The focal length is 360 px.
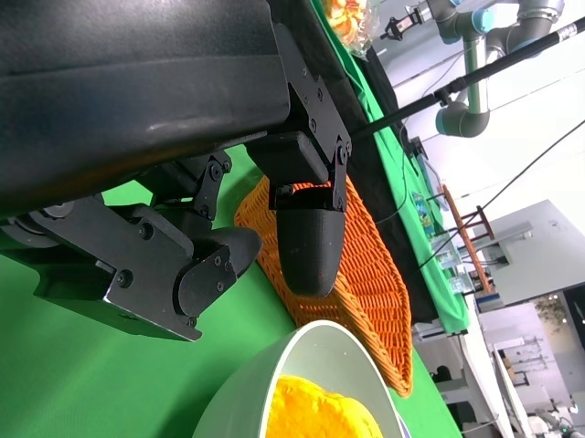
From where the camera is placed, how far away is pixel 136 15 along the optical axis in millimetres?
65

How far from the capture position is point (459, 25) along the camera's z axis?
1.232 meters

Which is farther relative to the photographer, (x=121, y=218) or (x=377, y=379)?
(x=377, y=379)

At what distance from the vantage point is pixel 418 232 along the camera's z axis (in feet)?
3.149

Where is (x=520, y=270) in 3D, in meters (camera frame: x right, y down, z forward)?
(0.832, 0.191, 1.331)

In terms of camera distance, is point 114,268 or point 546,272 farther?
point 546,272

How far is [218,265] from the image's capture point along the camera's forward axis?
0.133 metres

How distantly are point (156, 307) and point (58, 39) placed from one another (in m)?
0.073

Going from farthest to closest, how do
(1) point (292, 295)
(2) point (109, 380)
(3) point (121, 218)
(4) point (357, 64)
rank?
1. (4) point (357, 64)
2. (1) point (292, 295)
3. (2) point (109, 380)
4. (3) point (121, 218)

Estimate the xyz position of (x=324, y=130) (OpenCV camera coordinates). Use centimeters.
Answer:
(1.0, -3.5, 14.0)

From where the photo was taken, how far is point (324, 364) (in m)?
0.305

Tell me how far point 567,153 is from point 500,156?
31.9 centimetres

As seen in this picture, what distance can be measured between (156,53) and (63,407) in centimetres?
19.5

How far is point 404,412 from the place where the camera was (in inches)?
22.66

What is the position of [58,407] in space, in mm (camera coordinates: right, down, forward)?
(-122, 95, 179)

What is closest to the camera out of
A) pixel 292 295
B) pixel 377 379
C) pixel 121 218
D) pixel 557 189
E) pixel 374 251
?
pixel 121 218

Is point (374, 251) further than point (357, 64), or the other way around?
point (357, 64)

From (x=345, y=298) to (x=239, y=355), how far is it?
0.345 feet

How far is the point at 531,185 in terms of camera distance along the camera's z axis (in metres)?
1.911

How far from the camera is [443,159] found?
1.958m

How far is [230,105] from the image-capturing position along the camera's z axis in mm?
85

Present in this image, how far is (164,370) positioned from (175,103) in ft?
0.714

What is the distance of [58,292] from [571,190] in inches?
93.24
